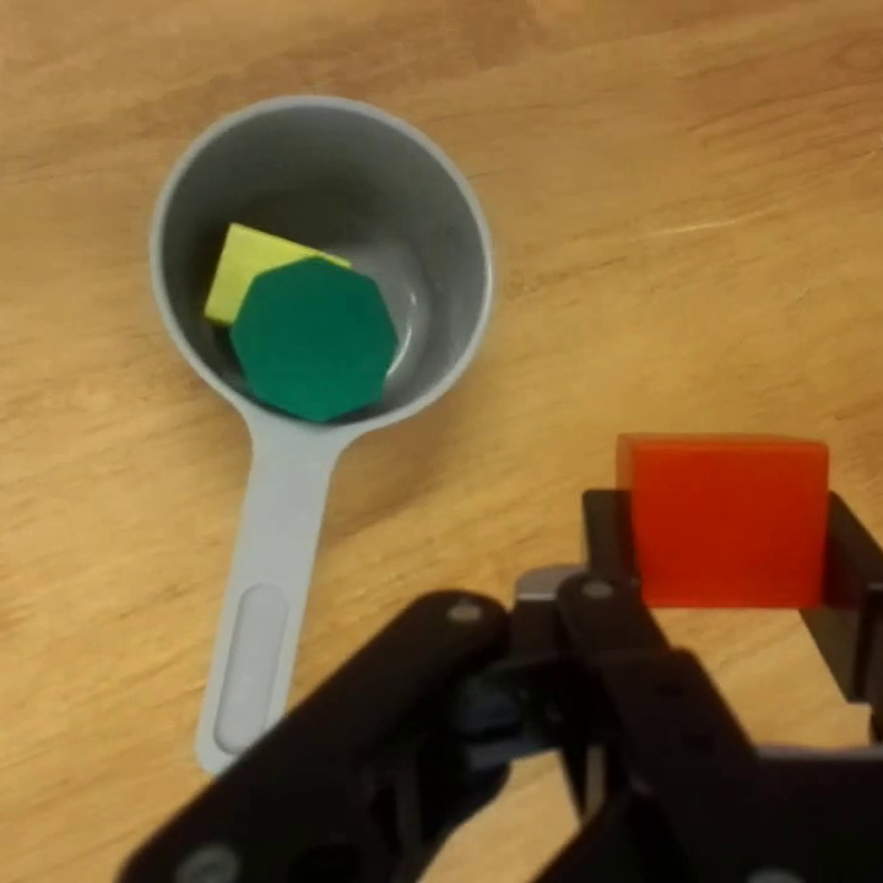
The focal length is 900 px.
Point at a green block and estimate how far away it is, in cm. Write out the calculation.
Position in the image: (312, 326)
Edges: (287, 265), (342, 415)
Size in pixels = √((342 − 287)² + (415 − 265)²) = 160 px
True size ≈ 3.7 cm
Distance = focal length × true size / size in pixels = 900 × 3.7 / 160 = 20.8 cm
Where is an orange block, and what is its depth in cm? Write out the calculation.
Position in the image: (725, 488)
Edges: (630, 521), (825, 521)
Size in pixels = 825 − 630 = 195 px
True size ≈ 3.3 cm
Distance = focal length × true size / size in pixels = 900 × 3.3 / 195 = 15.2 cm
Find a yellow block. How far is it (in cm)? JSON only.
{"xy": [245, 247], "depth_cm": 24.7}
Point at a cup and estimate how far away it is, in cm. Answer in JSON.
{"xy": [312, 169], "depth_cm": 25.9}
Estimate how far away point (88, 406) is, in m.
0.262
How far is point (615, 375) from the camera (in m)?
0.316
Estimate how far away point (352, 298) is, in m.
0.216
